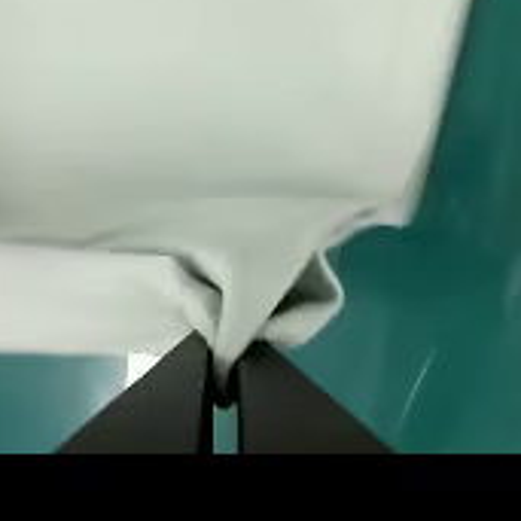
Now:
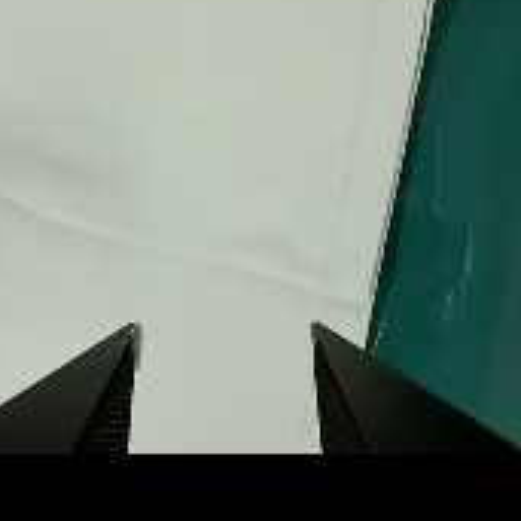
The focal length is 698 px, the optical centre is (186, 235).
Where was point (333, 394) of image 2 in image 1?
on the gripper
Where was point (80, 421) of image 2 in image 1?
on the gripper
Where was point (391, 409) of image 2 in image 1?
on the gripper
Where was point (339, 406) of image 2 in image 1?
on the gripper
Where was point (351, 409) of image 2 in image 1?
on the gripper
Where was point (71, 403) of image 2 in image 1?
on the gripper
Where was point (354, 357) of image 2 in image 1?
on the gripper
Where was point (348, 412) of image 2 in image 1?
on the gripper
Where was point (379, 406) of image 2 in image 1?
on the gripper
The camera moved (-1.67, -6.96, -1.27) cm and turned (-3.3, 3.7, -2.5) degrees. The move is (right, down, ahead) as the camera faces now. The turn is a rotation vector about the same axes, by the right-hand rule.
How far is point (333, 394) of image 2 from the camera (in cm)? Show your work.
Same point in image 1: it moves with the camera, so can't triangulate
Depth by eye ≈ 14.1 cm
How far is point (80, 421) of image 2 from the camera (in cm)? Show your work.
Same point in image 1: it moves with the camera, so can't triangulate
Depth by eye ≈ 12.1 cm
